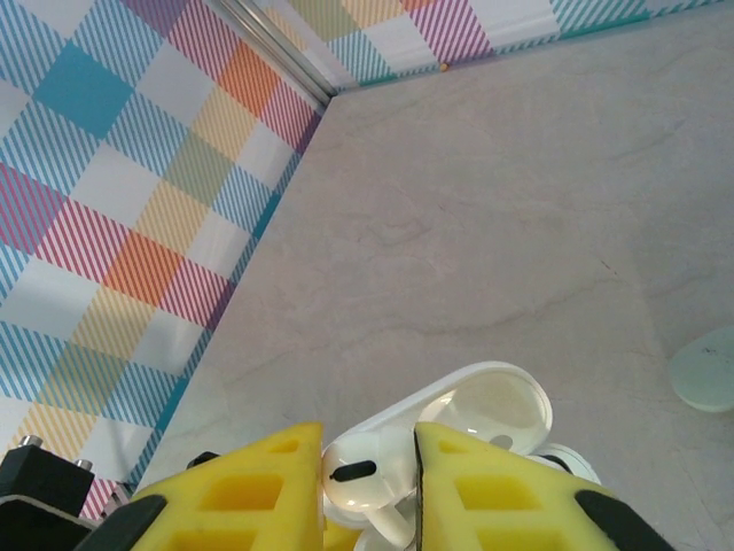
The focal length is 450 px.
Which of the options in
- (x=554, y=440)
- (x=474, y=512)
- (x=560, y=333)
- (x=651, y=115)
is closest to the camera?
(x=474, y=512)

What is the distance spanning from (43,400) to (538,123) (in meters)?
0.705

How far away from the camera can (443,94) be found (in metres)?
0.591

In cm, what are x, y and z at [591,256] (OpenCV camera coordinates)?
(19.1, -1.7, 37.3)

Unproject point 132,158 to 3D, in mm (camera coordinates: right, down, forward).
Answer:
(-324, -167, 633)

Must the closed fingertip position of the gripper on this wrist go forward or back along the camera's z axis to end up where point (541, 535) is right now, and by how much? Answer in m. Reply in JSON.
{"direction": "back", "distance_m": 0.036}

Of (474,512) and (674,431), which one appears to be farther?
(674,431)

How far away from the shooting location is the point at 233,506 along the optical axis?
0.234 feet

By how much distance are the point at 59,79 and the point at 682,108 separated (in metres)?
0.688

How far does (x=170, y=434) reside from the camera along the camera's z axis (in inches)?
25.60

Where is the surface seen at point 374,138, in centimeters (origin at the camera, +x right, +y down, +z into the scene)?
(1.8, -20.0, 64.8)

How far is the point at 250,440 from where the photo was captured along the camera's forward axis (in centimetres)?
53.8

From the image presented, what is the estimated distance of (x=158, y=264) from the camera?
0.679 metres

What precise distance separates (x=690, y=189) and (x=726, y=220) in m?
0.037

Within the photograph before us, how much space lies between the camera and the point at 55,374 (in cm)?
60.4

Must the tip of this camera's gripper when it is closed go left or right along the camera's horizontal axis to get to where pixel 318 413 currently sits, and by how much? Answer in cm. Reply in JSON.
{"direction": "left", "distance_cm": 4.9}

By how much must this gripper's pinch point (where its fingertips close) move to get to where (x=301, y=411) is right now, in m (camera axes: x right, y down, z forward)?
(-0.070, 0.116, 0.413)

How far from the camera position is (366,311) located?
50.9cm

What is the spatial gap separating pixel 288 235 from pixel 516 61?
1.253ft

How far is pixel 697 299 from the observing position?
1.022ft

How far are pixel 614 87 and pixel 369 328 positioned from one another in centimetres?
34.0

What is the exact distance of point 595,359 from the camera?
1.104 feet

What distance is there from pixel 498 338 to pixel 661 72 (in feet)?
0.929

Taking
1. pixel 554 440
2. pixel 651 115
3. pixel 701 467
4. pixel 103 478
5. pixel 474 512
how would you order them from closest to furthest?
pixel 474 512 < pixel 701 467 < pixel 554 440 < pixel 651 115 < pixel 103 478

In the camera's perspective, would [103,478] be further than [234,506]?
Yes

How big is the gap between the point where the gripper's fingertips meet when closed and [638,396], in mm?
292

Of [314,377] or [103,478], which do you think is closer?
[314,377]
